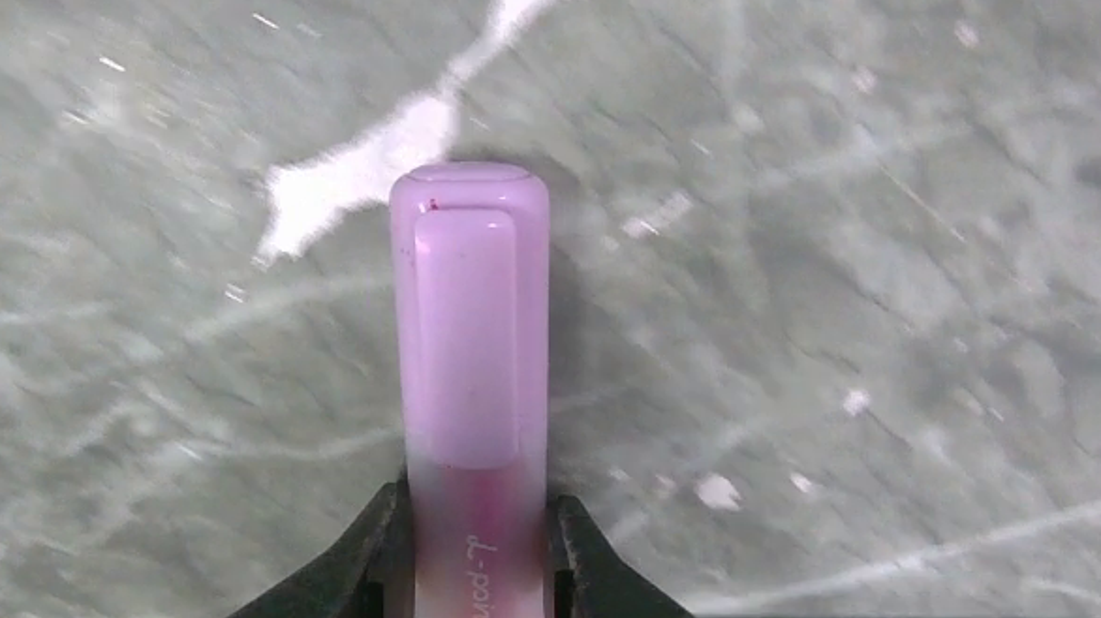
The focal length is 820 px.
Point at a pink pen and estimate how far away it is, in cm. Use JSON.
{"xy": [468, 209], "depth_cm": 11.3}
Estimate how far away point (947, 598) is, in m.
0.16
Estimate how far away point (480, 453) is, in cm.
12.8
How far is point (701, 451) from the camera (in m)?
0.15
